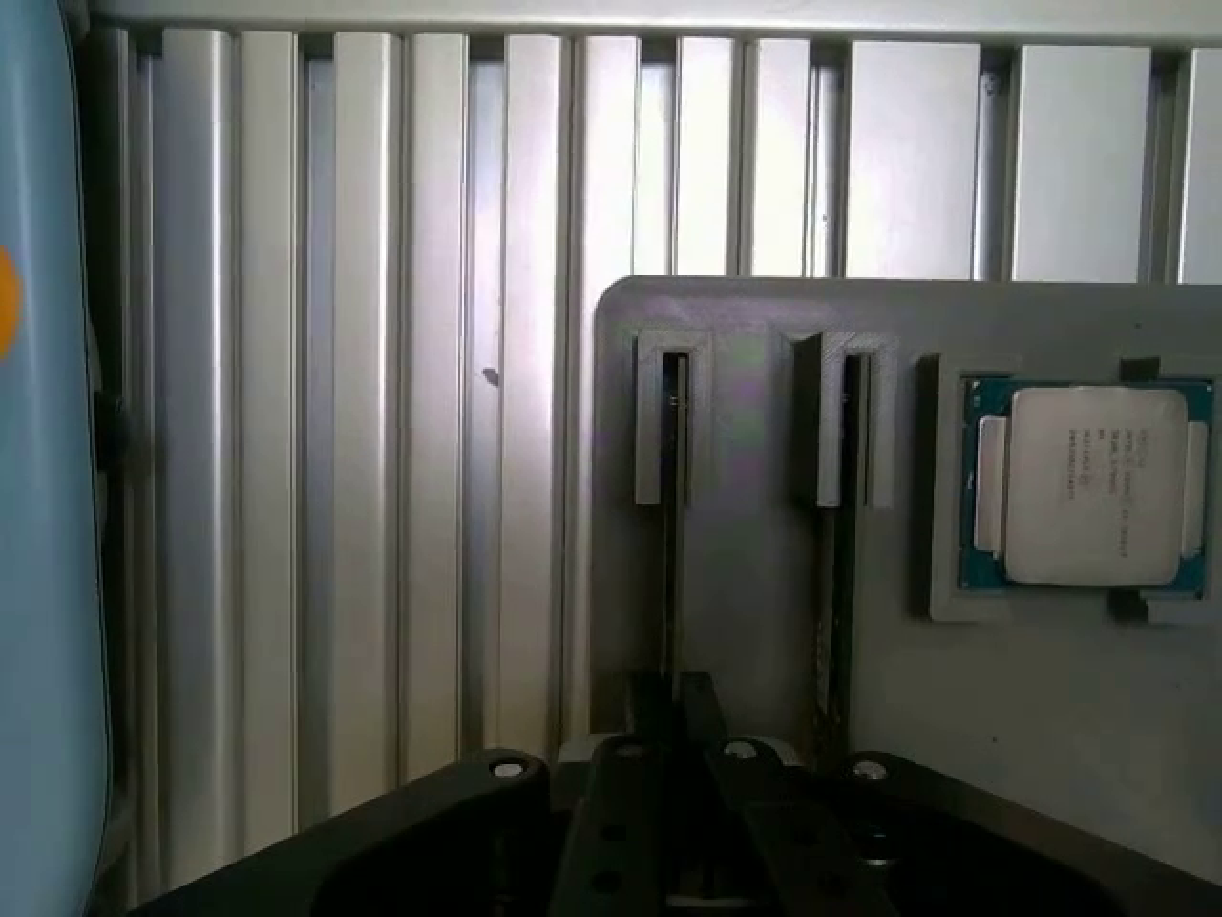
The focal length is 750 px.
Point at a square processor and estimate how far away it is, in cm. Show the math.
Location: (1083, 476)
Edges: (965, 482), (1206, 486)
Span in the image = √((1206 − 965)² + (486 − 482)²) = 241 px
True span ≈ 5.1 cm
Depth = focal length × true span ÷ span in the image = 750 × 5.1 ÷ 241 = 15.9 cm
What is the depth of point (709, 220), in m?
0.18
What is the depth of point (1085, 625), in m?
0.17
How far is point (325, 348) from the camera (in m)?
0.18
